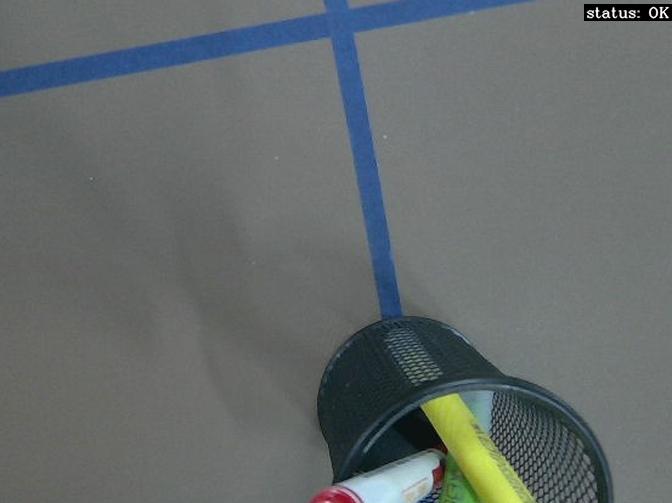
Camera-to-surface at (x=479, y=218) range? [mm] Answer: Approximately 260 mm.
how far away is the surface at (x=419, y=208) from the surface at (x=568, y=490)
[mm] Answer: Around 127 mm, point to point.
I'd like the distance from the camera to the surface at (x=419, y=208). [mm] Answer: About 257 mm.
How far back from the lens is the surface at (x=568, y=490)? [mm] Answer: Its depth is about 192 mm.
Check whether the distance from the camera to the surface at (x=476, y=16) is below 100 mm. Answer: No.
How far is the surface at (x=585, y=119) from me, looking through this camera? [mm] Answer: Estimated at 259 mm.
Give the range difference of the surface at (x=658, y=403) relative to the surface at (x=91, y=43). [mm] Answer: My estimate is 43 mm.
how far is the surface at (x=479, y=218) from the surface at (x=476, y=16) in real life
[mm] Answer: roughly 88 mm
